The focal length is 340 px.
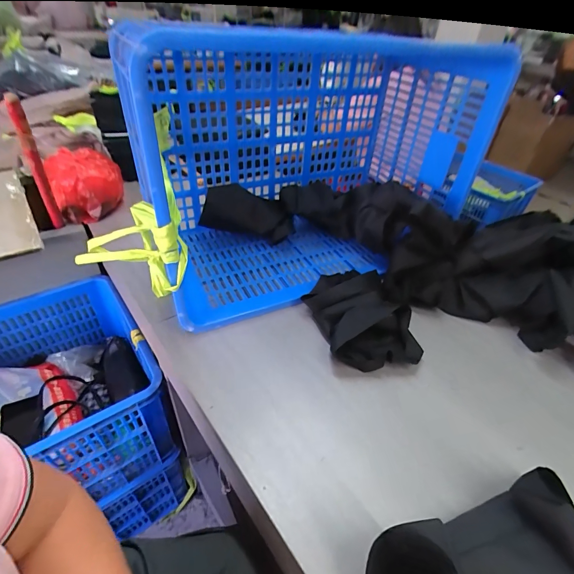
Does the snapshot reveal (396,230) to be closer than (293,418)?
No

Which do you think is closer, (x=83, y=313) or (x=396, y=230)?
(x=396, y=230)

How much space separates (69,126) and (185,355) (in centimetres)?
95.3

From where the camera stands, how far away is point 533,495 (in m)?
0.351

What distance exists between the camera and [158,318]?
60.9 centimetres

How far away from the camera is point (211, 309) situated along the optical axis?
59.9cm

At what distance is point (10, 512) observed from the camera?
253mm

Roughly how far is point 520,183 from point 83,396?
2.089m

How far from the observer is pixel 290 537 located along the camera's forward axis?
37.3 centimetres

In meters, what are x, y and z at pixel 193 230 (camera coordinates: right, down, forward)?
(-0.216, -0.131, 0.777)

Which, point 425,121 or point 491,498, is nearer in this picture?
point 491,498

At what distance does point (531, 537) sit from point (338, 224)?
1.956ft

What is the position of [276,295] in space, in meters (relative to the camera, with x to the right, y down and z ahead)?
(-0.020, 0.015, 0.628)

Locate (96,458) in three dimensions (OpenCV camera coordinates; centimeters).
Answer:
(-38.2, 34.3, 67.2)

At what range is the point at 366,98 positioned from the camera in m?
0.803

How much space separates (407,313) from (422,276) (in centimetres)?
10.7

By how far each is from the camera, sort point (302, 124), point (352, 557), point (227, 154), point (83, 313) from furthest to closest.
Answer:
point (83, 313), point (302, 124), point (227, 154), point (352, 557)

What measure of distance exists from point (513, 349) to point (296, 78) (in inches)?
27.38

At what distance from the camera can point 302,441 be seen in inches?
17.76

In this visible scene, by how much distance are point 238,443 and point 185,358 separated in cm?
17.3

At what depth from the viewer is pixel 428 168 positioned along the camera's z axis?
0.752 m

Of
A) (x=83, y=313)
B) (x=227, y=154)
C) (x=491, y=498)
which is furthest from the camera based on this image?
(x=83, y=313)

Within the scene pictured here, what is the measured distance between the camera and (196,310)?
0.591 metres
